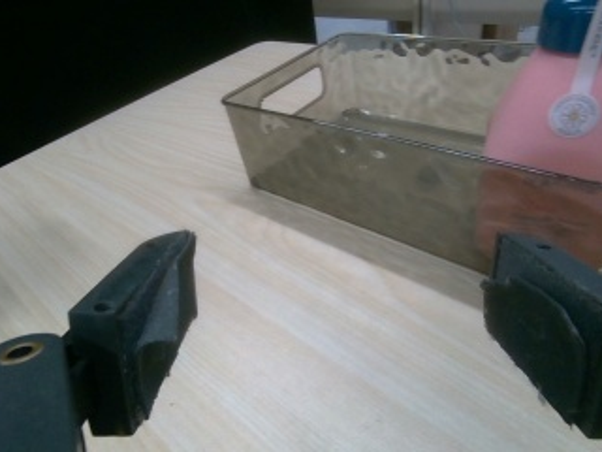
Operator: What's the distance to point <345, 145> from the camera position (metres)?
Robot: 0.238
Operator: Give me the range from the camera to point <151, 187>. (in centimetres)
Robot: 37.5
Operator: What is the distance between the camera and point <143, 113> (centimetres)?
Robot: 51.8
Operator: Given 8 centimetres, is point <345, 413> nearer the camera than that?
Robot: No.
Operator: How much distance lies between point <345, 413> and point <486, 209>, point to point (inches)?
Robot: 4.7
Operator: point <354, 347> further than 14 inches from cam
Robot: No.
